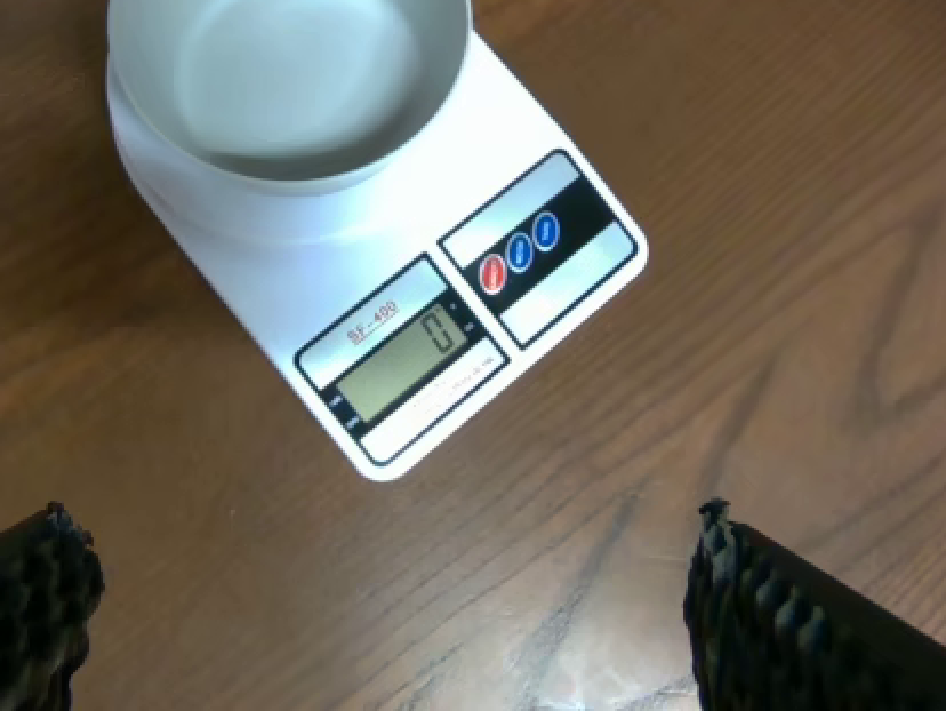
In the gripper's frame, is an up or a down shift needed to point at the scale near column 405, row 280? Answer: Down.
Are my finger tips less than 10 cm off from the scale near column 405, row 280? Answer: Nope.
